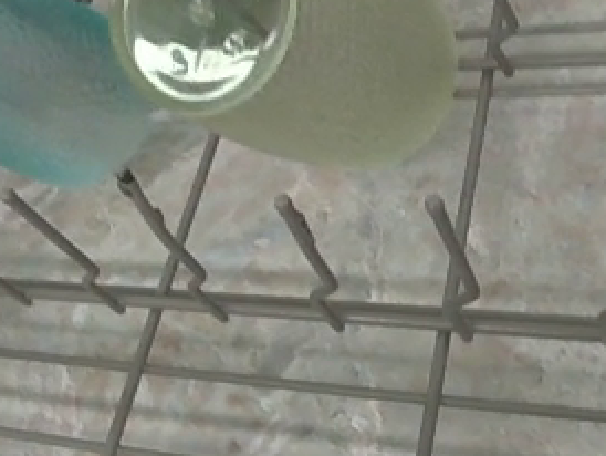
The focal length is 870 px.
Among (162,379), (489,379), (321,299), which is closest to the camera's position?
(321,299)

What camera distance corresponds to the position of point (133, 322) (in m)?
0.364

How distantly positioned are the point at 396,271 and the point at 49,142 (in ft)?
0.463

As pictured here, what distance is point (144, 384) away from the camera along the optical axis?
347 millimetres

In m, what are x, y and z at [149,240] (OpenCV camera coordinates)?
(-0.066, 0.005, 0.384)

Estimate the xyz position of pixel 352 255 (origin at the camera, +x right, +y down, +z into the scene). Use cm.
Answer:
(2.0, 1.1, 34.0)

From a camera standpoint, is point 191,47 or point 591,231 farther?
point 591,231

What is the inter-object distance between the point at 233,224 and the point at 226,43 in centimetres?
14.9

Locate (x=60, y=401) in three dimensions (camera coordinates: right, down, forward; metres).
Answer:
(-0.097, 0.069, 0.358)

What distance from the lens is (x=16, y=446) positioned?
0.355 metres

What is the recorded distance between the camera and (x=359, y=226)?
1.134 feet

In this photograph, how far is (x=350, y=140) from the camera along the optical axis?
0.278 metres

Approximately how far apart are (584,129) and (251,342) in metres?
0.153

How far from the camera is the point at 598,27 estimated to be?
345mm

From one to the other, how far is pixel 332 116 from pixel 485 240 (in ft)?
0.314

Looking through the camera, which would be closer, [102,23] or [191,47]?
[191,47]

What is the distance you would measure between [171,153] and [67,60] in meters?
0.089

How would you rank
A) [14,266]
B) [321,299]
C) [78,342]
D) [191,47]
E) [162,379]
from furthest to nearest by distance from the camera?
[14,266] → [78,342] → [162,379] → [321,299] → [191,47]

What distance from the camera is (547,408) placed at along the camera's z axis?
11.01 inches

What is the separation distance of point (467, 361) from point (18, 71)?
186 mm

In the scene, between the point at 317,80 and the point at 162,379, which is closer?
the point at 317,80

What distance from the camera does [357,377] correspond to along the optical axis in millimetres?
314

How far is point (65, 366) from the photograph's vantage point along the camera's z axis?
366 millimetres
